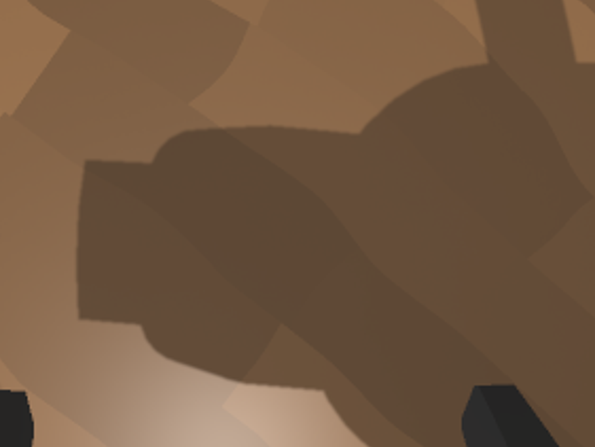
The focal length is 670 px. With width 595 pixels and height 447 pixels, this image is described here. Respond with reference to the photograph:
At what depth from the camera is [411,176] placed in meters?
0.139

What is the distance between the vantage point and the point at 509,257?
140 mm

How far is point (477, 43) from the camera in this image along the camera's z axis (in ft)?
0.450

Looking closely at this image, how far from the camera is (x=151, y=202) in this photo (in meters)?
0.138

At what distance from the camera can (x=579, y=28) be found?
137mm

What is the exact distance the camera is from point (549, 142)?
13.9 cm
